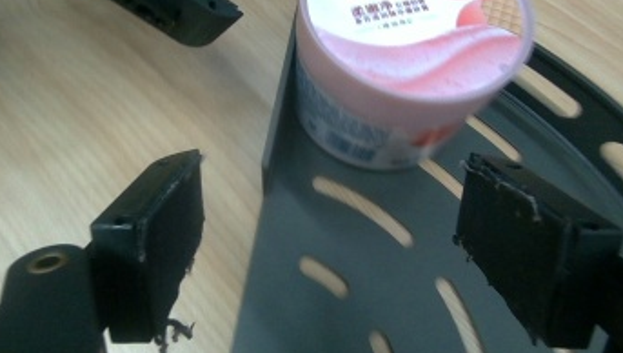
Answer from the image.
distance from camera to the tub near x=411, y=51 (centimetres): 15
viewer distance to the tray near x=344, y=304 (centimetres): 18
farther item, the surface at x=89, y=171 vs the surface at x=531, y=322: surface at x=89, y=171
